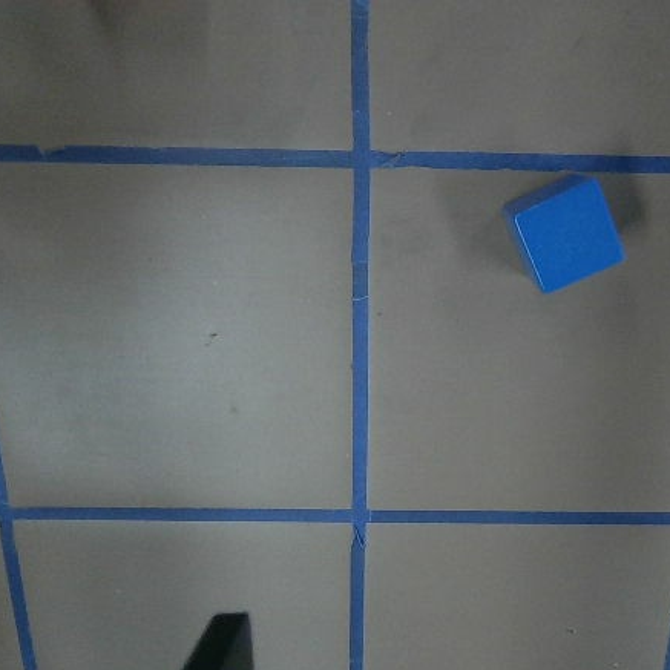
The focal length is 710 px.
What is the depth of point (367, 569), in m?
0.51
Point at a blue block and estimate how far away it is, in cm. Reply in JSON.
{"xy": [563, 226], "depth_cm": 38.6}
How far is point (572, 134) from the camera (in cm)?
42.0
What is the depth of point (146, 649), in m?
0.53
